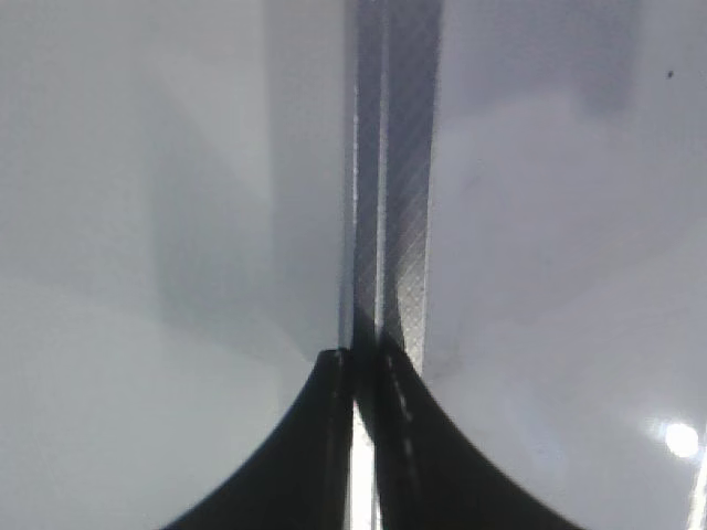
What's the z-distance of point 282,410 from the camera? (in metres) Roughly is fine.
0.14 m
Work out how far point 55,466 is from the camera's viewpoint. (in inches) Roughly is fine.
5 in
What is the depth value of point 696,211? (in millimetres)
135 mm
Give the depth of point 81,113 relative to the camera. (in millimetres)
113 mm
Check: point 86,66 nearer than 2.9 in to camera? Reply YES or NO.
NO
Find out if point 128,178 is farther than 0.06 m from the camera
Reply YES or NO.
YES
